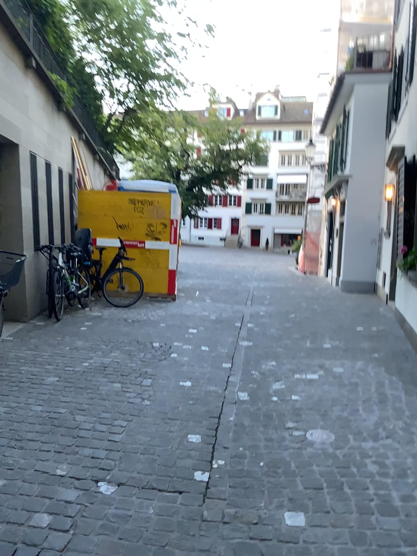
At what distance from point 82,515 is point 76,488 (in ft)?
0.72

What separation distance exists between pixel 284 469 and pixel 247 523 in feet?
1.73

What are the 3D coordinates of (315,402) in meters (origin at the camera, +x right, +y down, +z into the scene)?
(0.82, 1.00, 3.55)

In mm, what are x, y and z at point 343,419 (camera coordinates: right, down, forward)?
(941, 1022, 3209)

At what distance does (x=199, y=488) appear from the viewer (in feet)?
7.81

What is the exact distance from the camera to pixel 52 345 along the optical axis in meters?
4.92

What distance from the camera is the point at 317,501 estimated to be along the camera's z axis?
7.41 feet

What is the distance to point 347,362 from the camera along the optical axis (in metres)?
4.50

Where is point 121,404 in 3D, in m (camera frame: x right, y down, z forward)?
(-0.64, 0.98, 3.43)

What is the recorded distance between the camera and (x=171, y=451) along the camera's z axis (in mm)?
2750

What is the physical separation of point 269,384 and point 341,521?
74.6 inches

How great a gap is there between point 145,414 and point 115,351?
168cm

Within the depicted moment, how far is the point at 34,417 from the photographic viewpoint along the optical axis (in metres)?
3.11

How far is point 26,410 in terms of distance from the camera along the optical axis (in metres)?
3.21

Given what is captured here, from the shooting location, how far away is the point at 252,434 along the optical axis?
3.02 metres

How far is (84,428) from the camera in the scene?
2980 millimetres
